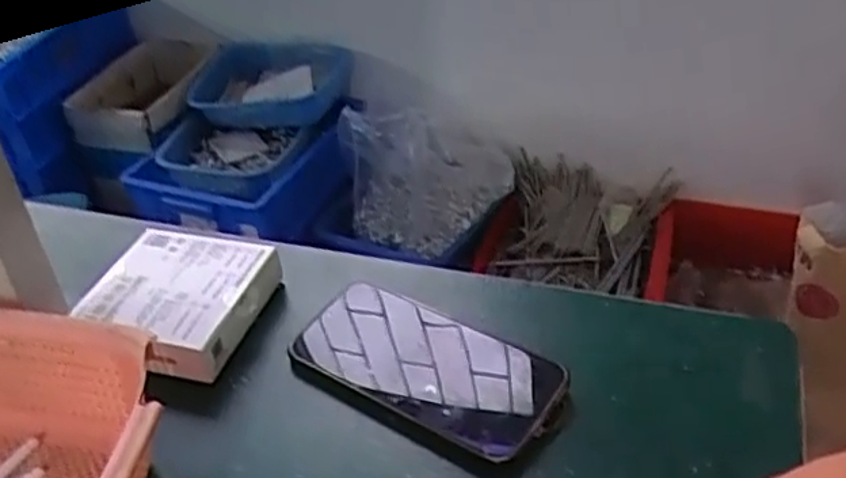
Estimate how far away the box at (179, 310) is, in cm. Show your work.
Edge pixels: (244, 241), (154, 373)
True span ≈ 10.3 cm
Span in the image = sqrt((244 - 154)^2 + (373 - 241)^2) = 160 px
Focal length ≈ 830 px
Depth = focal length * true span / span in the image = 830 * 10.3 / 160 = 53.4 cm
